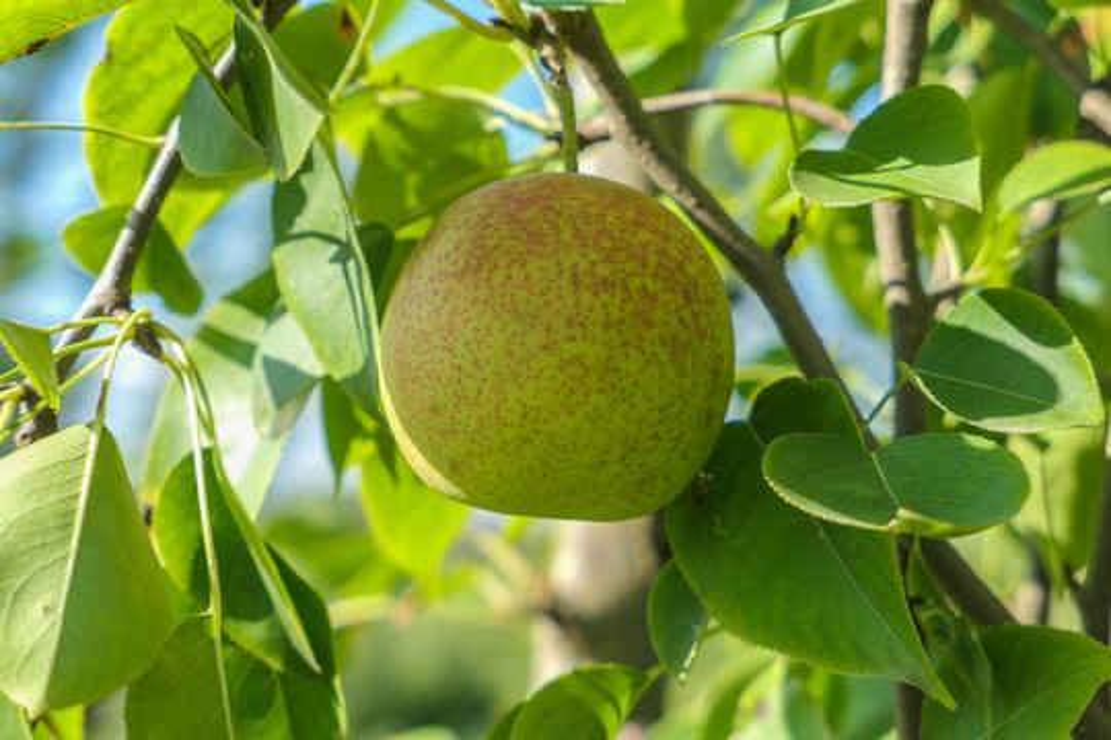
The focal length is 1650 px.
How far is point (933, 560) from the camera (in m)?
0.388
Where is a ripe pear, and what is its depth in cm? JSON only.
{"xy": [558, 352], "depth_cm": 35.6}
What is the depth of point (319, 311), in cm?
38.4
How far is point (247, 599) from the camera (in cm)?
41.0
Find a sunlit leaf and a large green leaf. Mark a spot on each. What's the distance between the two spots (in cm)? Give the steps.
Sunlit leaf: pixel (900, 482), depth: about 33.5 cm
Large green leaf: pixel (793, 572), depth: about 35.6 cm
Offset in the image plane: about 2.8 cm
Depth offset = 35.6 - 33.5 = 2.1 cm
Distance = sqrt(offset in the image plane^2 + depth offset^2) = sqrt(2.8^2 + 2.1^2) = 3.5 cm
